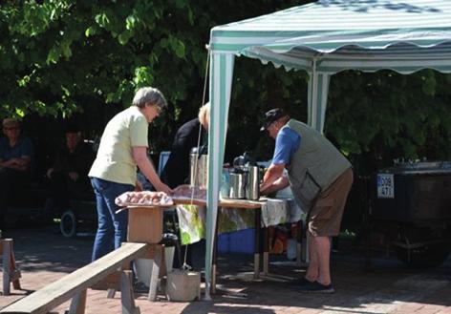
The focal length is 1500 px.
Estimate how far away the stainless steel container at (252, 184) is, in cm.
1303.8
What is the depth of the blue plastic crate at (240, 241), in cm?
1625.1
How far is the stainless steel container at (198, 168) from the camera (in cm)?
1322.3
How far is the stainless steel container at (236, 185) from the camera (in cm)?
1306.4
